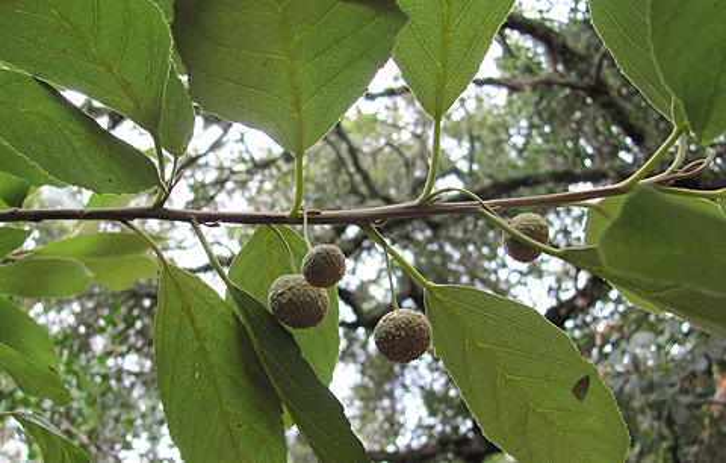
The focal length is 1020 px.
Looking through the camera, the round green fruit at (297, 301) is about 0.284 meters away.
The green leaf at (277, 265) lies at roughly 0.334 meters from the camera.
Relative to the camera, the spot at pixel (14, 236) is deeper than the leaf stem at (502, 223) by 0.082 meters.
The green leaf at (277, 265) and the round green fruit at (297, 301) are 0.052 meters apart.
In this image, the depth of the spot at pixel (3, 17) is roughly 0.258 meters.
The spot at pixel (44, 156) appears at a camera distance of 0.289 meters.
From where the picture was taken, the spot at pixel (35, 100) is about 0.284 meters away.
